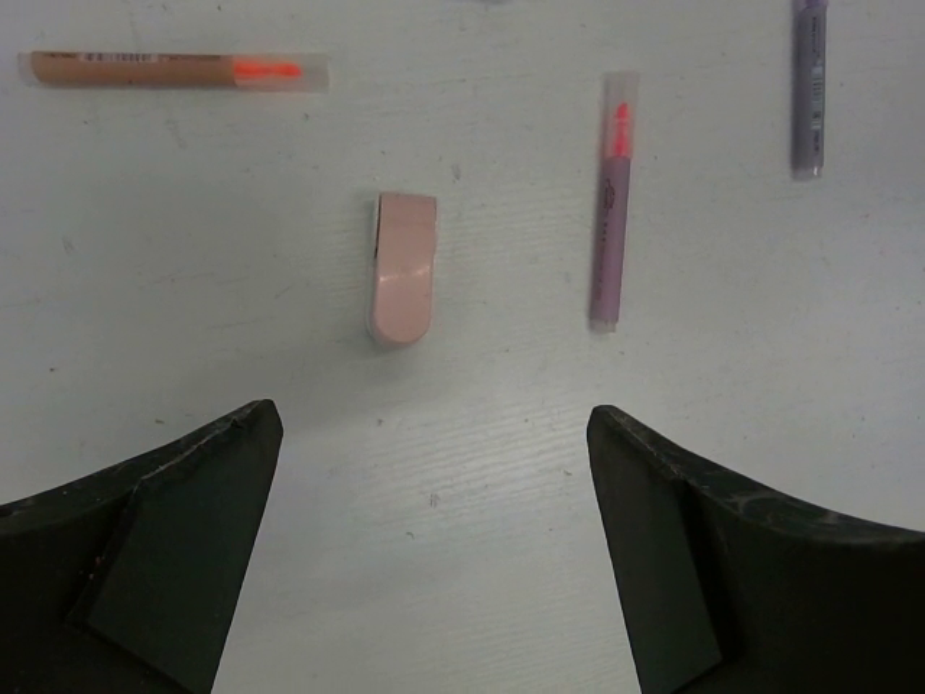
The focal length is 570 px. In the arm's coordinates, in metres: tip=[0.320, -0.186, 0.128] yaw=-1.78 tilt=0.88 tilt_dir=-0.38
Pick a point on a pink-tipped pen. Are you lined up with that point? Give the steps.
Pink-tipped pen: pixel (612, 224)
Spot straight below the gripper: (393, 383)
Gap right in the image ≈ 0.100 m
Gap up in the image ≈ 0.074 m
Image right, in the arm's axes = (cos(yaw), sin(yaw)) = (cos(-1.78), sin(-1.78)) = (-0.208, -0.978)
Image up, in the arm's axes = (-sin(yaw), cos(yaw)) = (0.978, -0.208)
Move = gap right × image right + gap up × image up = 0.100 × (-0.208, -0.978) + 0.074 × (0.978, -0.208) = (0.052, -0.113) m
Target = tip + move = (0.320, -0.186) + (0.052, -0.113) = (0.372, -0.299) m
Length of the move = √(0.052² + (-0.113)²) = 0.124 m
Lined up (within 0.02 m)? 0.124 ≥ 0.02, so no
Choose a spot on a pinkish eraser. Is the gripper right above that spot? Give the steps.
Pinkish eraser: pixel (403, 269)
Spot straight below the gripper: (393, 383)
Gap right in the image ≈ 0.000 m
Gap up in the image ≈ 0.048 m
Image right, in the arm's axes = (cos(yaw), sin(yaw)) = (cos(-1.78), sin(-1.78)) = (-0.208, -0.978)
Image up, in the arm's axes = (-sin(yaw), cos(yaw)) = (0.978, -0.208)
Move = gap right × image right + gap up × image up = 0.000 × (-0.208, -0.978) + 0.048 × (0.978, -0.208) = (0.047, -0.010) m
Target = tip + move = (0.320, -0.186) + (0.047, -0.010) = (0.367, -0.196) m
Length of the move = √(0.047² + (-0.010)²) = 0.048 m
Lined up (within 0.02 m)? 0.048 ≥ 0.02, so no
